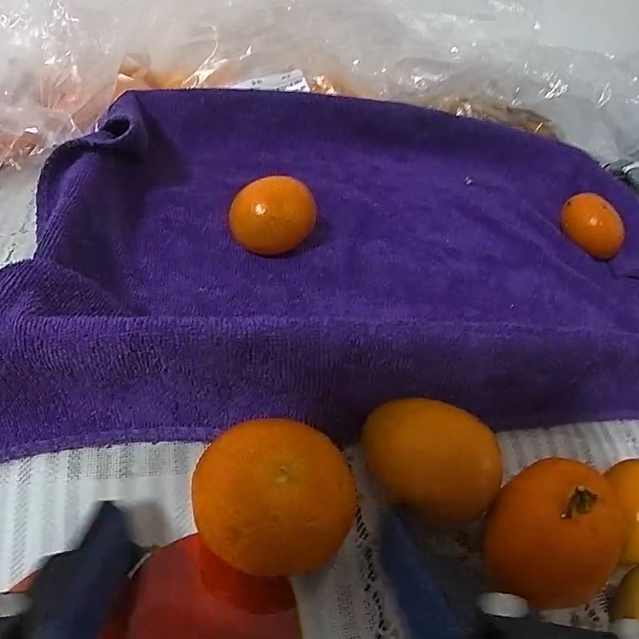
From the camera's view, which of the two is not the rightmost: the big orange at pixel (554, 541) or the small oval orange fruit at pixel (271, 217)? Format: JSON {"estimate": "the small oval orange fruit"}
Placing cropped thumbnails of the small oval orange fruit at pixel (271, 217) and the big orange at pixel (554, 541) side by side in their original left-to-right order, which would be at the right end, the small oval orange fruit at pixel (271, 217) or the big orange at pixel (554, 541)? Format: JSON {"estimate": "the big orange"}
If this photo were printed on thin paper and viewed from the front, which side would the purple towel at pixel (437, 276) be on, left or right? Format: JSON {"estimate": "right"}
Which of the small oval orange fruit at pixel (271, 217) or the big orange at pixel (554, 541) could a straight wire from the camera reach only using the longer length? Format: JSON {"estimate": "the small oval orange fruit"}
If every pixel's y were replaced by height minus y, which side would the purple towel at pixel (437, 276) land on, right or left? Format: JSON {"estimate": "right"}
